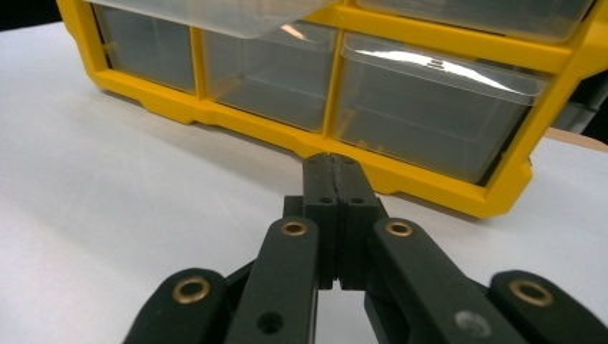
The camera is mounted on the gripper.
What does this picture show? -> It shows my black gripper in front of a yellow storage unit with clear plastic drawers on a white surface.
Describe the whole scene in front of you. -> A yellow-framed storage unit with clear plastic drawers stands on a white surface. One upper drawer sticks out towards the camera. My black gripper reaches in from the bottom of the view, with brass-coloured rings at its joints.
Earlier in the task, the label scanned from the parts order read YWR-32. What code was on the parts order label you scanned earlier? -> The parts order label read YWR-32.
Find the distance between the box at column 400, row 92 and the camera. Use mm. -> 203 millimeters.
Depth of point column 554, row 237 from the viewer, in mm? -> 218 millimeters.
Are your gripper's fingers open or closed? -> Closed together
